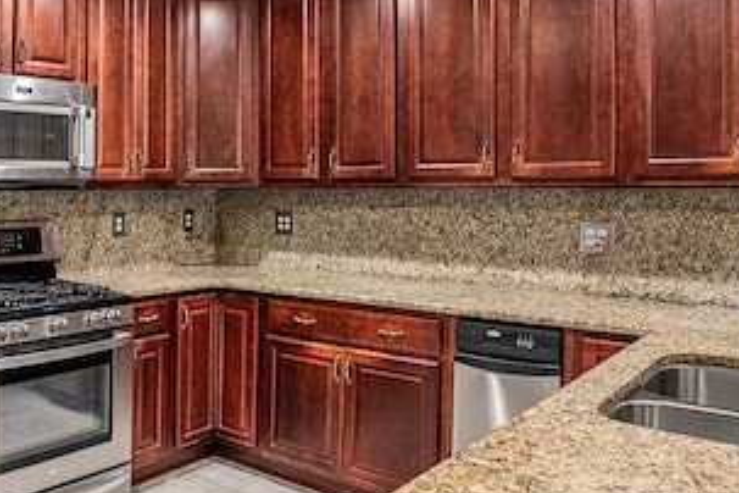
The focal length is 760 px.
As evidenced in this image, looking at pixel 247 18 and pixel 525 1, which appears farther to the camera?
pixel 247 18

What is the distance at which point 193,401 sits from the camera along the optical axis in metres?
3.56

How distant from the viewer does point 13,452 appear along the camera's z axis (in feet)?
8.80

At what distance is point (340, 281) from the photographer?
3645 mm

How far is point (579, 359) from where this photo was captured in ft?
9.26

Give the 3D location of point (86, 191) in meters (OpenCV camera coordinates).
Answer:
(-1.44, -0.28, 3.69)

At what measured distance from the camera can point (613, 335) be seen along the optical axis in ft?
9.01

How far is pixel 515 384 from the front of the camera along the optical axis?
2923 millimetres

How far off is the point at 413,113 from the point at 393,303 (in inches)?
34.2

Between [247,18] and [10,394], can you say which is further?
[247,18]

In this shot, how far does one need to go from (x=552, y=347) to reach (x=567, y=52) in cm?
112

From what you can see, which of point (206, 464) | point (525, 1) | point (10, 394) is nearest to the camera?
point (10, 394)

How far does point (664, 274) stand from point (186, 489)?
2.19 m

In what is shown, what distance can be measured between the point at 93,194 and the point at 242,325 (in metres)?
1.05

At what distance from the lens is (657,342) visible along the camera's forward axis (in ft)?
7.70

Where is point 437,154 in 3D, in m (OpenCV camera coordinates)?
(0.27, -0.40, 3.39)

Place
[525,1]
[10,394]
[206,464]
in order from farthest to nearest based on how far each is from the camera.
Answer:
[206,464]
[525,1]
[10,394]

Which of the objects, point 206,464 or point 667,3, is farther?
point 206,464

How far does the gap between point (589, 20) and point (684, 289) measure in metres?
1.07

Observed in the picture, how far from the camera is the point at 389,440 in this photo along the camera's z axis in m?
3.24

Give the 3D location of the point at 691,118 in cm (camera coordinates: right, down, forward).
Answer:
(108, -45, 287)

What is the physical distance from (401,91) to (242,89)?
2.91 ft

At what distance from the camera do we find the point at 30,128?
9.81 feet
